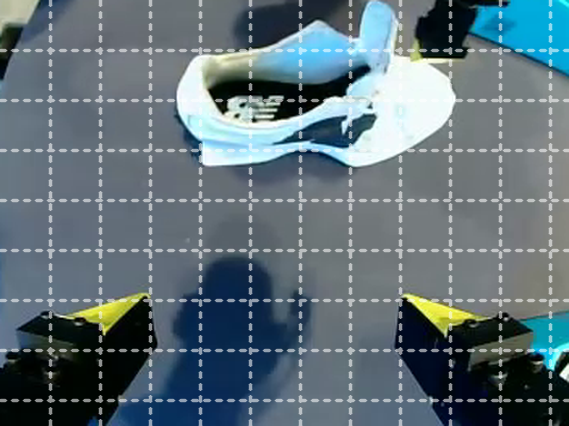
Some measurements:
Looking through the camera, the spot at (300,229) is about 14 in away.
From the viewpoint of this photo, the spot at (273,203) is 14 in away.
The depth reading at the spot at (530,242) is 15 in.
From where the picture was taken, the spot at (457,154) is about 15 in away.
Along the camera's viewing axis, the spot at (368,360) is 13 in out.
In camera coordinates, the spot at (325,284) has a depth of 14 in.
